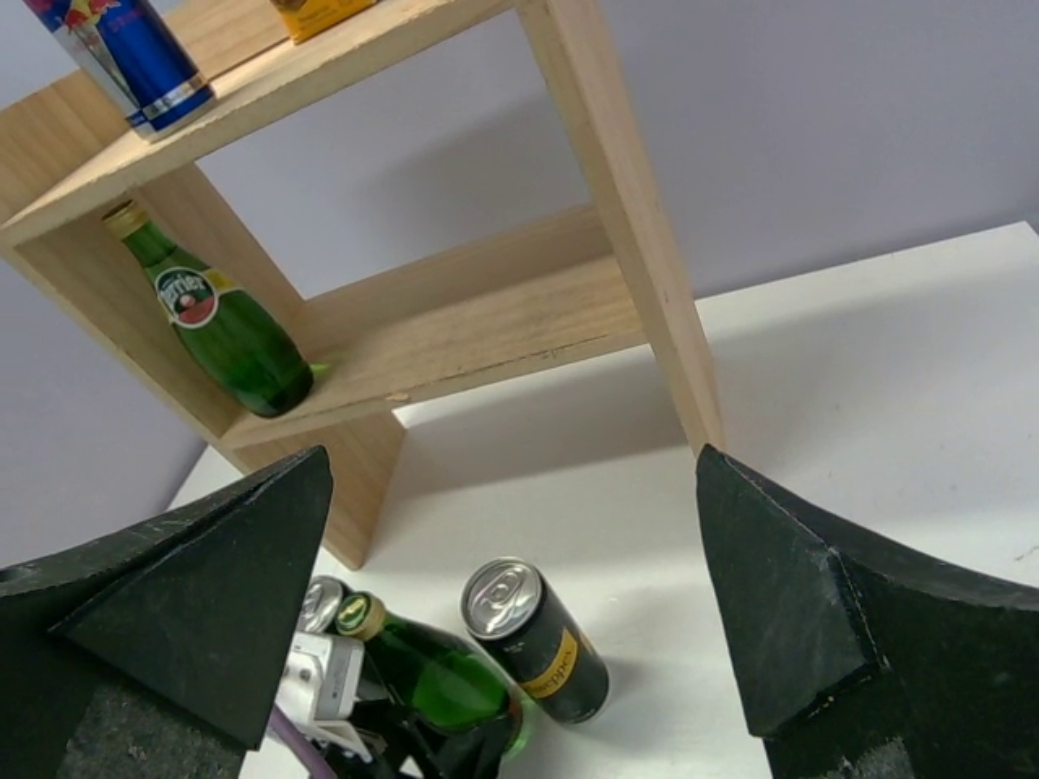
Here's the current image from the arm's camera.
### Now find how far the green Perrier bottle at <221, 325> is from the dark can at <513, 612>. Measure in centimeters. Roughly is fine.
30 cm

### How wide is the green Perrier bottle at <221, 325> where the fingers would close on it? Measure in centimeters. Roughly is fine.
5 cm

### What does the green Perrier bottle at <221, 325> measure lengthwise? Measure in centimeters. Roughly is fine.
19 cm

### Judging by the image, how wide do you think the dark can at <513, 612> is? Measure in centimeters. Roughly is fine.
6 cm

### Seen from the camera, which is farther off, the green Perrier bottle at <221, 325> or the dark can at <513, 612>?
the green Perrier bottle

